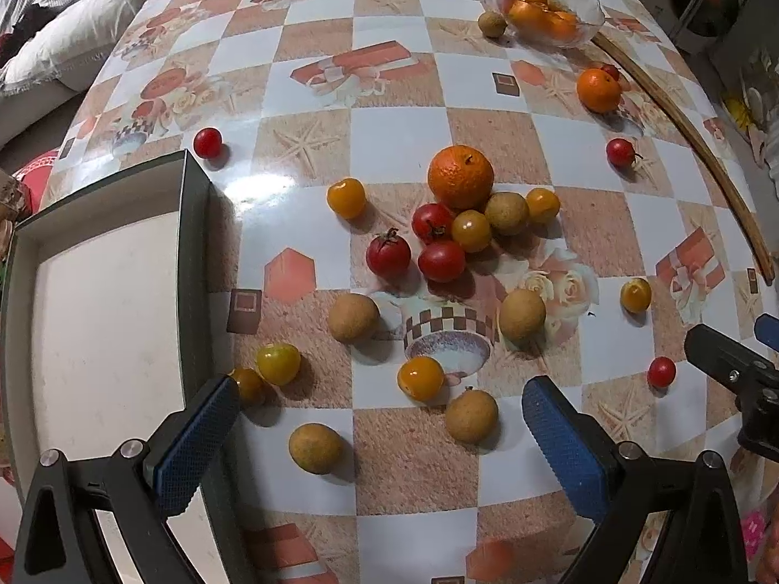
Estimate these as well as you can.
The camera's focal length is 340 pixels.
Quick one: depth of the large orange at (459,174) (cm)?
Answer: 16.8
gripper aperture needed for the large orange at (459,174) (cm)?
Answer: 3.5
